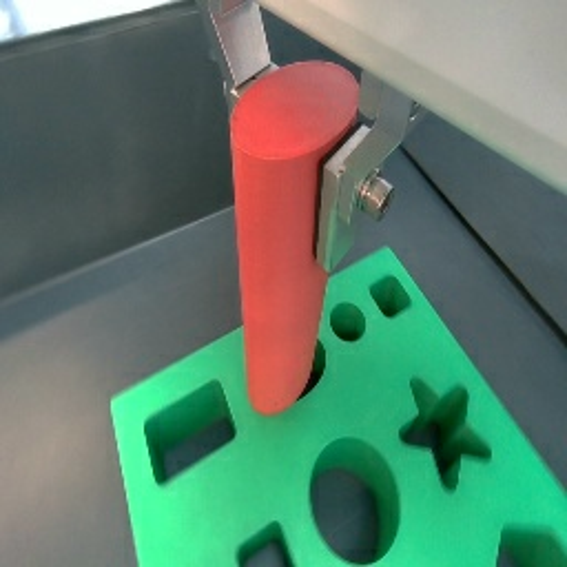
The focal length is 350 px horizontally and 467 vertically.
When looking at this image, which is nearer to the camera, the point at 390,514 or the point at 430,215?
the point at 390,514

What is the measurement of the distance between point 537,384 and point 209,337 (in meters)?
0.282

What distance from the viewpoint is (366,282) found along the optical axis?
273 mm

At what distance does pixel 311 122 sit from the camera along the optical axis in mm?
111

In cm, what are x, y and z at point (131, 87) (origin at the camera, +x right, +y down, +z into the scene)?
(-12.0, -12.1, 28.3)

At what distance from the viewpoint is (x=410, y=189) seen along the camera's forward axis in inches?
15.78

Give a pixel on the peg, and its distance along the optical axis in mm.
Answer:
(275,258), 128 mm

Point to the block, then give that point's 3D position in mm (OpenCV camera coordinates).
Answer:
(514, 492), at (140, 93, 202)

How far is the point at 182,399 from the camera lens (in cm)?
23.0

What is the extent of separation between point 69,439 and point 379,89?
0.281 m

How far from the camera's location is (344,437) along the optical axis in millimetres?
216

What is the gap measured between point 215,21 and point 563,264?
34.4cm

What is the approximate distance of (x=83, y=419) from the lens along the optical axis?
26.9 centimetres

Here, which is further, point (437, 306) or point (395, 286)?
point (437, 306)

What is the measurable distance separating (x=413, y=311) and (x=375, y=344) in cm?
3.9

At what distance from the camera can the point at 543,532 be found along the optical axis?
193 mm

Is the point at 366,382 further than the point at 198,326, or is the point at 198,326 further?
the point at 198,326

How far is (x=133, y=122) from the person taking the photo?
297mm

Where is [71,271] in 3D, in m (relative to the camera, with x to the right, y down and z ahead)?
(-0.201, -0.009, 0.336)
